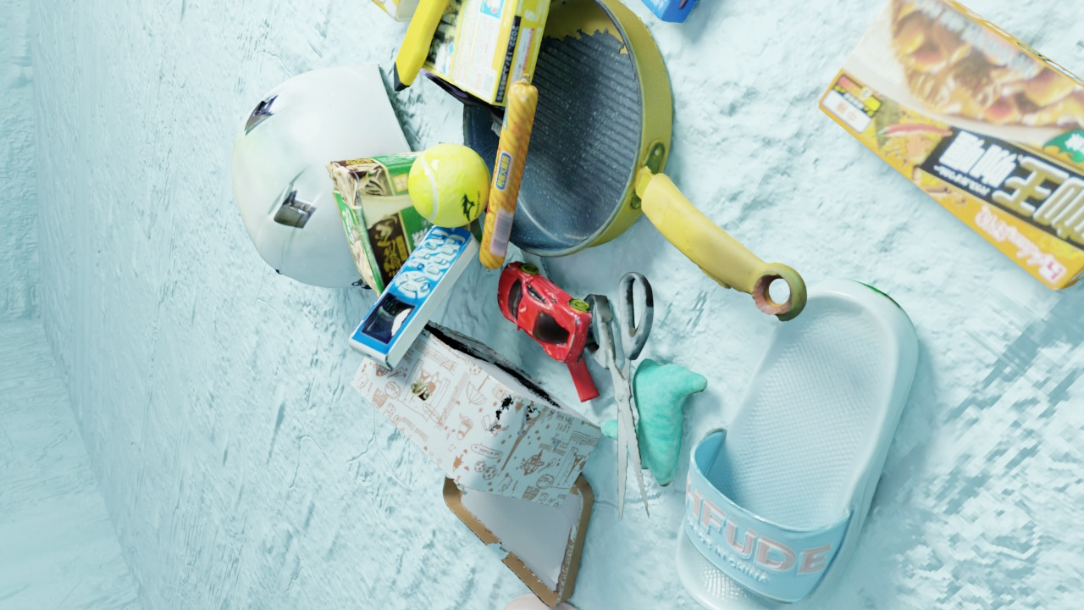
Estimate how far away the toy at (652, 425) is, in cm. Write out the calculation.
Endpoints: (698, 373), (659, 485)
True size ≈ 8.6 cm
Size in the image = √((698 − 659)² + (485 − 373)²) = 119 px
Focal length ≈ 780 px
Distance from the camera = focal length × true size ÷ size in the image = 780 × 8.6 ÷ 119 = 56.4 cm
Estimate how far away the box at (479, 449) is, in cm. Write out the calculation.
Endpoints: (362, 360), (573, 589)
True size ≈ 26.8 cm
Size in the image = √((573 − 362)² + (589 − 360)²) = 311 px
Distance from the camera = focal length × true size ÷ size in the image = 780 × 26.8 ÷ 311 = 67.2 cm
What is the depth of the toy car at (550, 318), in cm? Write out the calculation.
Endpoints: (499, 276), (585, 345)
True size ≈ 8.7 cm
Size in the image = √((585 − 499)² + (345 − 276)²) = 110 px
Distance from the camera = focal length × true size ÷ size in the image = 780 × 8.7 ÷ 110 = 61.7 cm
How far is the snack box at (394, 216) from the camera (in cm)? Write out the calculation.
Endpoints: (333, 191), (488, 191)
True size ≈ 13.5 cm
Size in the image = 488 − 333 = 155 px
Distance from the camera = focal length × true size ÷ size in the image = 780 × 13.5 ÷ 155 = 67.9 cm
